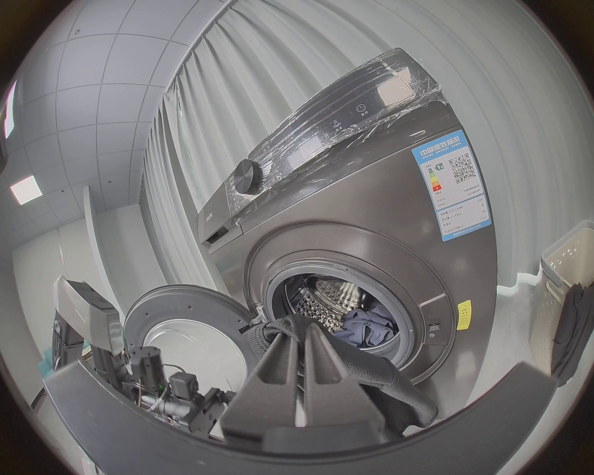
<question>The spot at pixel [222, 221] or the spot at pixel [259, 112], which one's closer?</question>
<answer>The spot at pixel [222, 221]</answer>
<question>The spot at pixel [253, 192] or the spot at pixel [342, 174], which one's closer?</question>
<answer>The spot at pixel [342, 174]</answer>
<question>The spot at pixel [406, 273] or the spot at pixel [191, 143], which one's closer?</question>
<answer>The spot at pixel [406, 273]</answer>
